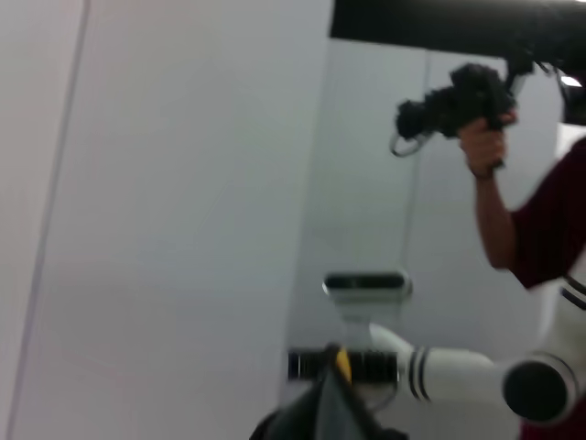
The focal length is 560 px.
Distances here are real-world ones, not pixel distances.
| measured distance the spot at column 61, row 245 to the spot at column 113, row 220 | 79 mm |
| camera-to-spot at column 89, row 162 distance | 837 mm |
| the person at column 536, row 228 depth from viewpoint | 965 mm |
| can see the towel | no |
